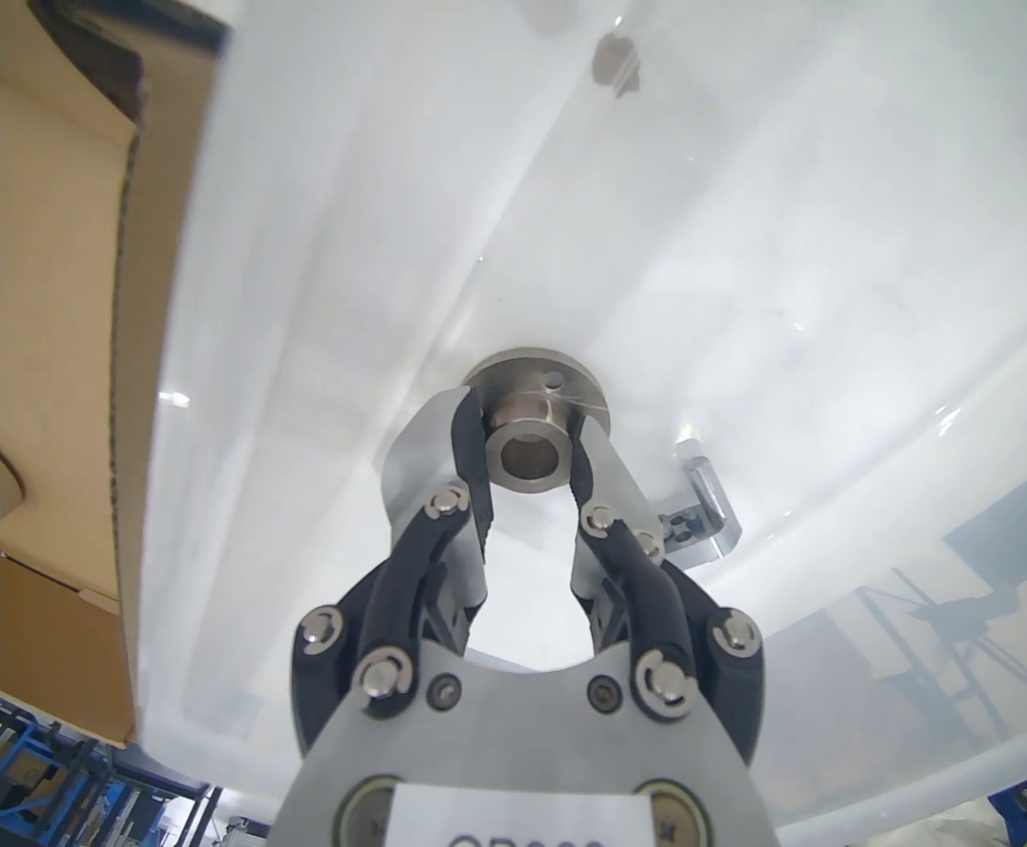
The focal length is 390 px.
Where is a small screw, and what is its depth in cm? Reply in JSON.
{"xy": [604, 692], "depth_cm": 6.4}
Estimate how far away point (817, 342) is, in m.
0.122
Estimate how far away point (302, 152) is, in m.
0.099
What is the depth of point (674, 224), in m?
0.106
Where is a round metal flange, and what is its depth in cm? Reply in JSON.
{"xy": [529, 389], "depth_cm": 12.6}
